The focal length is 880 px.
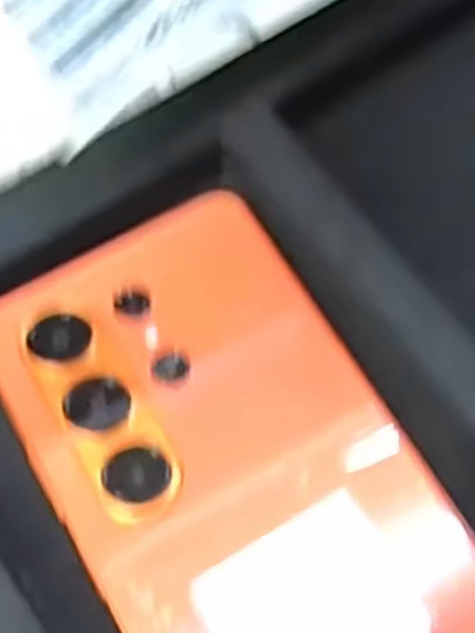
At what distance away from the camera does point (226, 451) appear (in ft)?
0.674

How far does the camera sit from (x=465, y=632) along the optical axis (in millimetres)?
184

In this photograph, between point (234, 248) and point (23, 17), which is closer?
point (23, 17)

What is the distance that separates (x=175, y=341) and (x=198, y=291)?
0.048ft

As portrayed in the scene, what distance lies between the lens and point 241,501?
201 mm

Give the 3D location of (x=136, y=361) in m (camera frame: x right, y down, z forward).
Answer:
(-0.025, 0.011, 0.214)

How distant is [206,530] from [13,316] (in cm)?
7.1

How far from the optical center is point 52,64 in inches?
7.38

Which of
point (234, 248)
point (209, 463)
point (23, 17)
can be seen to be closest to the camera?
point (23, 17)

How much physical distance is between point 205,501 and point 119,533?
2.1cm

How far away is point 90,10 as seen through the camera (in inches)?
7.44

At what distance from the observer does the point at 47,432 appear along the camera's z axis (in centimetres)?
20.7

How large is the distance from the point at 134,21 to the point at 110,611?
12.8 cm

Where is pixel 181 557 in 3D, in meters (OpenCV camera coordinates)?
(-0.013, 0.055, 0.195)

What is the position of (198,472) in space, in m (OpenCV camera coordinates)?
(-0.009, 0.037, 0.203)

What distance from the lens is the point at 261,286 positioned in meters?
0.223

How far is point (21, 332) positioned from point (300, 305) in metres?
0.069

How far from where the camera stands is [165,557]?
0.638 feet

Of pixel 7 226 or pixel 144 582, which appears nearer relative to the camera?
pixel 144 582

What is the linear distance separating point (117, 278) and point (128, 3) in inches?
2.53

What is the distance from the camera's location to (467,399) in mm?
199

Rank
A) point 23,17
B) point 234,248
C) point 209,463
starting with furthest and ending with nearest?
1. point 234,248
2. point 209,463
3. point 23,17

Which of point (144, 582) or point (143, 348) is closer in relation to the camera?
point (144, 582)
